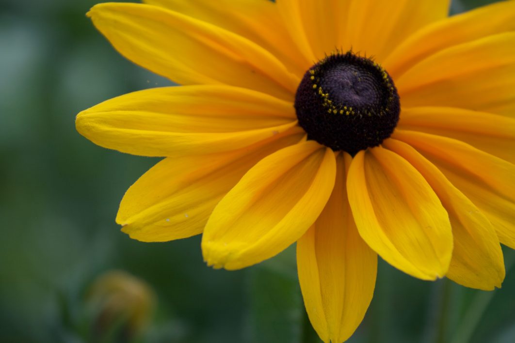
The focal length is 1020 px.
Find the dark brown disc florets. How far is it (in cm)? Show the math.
Position in the image: (347, 102)
Edges: (297, 88), (397, 118)
Size in pixels = sqrt((397 - 297)**2 + (118 - 88)**2) = 104 px
Actual size ~ 1.6 cm
Depth = focal length * actual size / size in pixels = 1020 * 1.6 / 104 = 15.7 cm
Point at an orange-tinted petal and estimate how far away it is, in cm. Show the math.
Position in the image: (190, 49)
Edges: (88, 15), (297, 84)
Size in pixels = sqrt((297 - 88)**2 + (84 - 15)**2) = 220 px
Actual size ~ 3.4 cm
Depth = focal length * actual size / size in pixels = 1020 * 3.4 / 220 = 15.8 cm
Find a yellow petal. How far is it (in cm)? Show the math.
Position in the image: (185, 120)
Edges: (77, 125), (293, 115)
Size in pixels = sqrt((293 - 77)**2 + (125 - 115)**2) = 216 px
Actual size ~ 3.2 cm
Depth = focal length * actual size / size in pixels = 1020 * 3.2 / 216 = 15.1 cm
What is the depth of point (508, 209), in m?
0.15
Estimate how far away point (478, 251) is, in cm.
14.4
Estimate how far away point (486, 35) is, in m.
0.17
